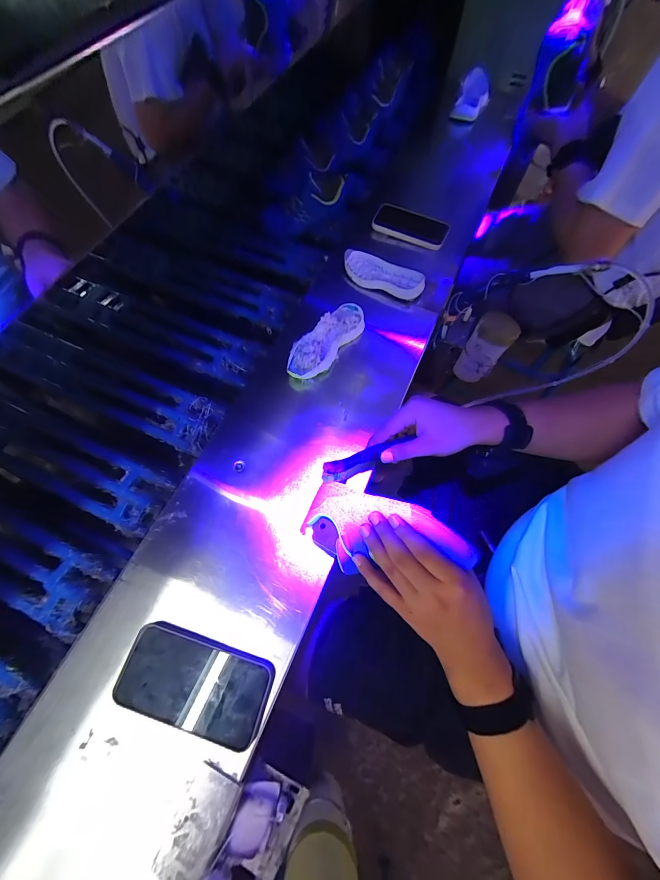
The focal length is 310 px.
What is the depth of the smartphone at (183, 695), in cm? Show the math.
Edge pixels: (126, 659), (263, 713)
True size parallel to the image plane ≈ 16.4 cm
Apparent size = √((263 − 126)² + (713 − 659)²) = 147 px
Distance from the camera = focal length × true size ÷ apparent size = 310 × 16.4 ÷ 147 = 34.6 cm
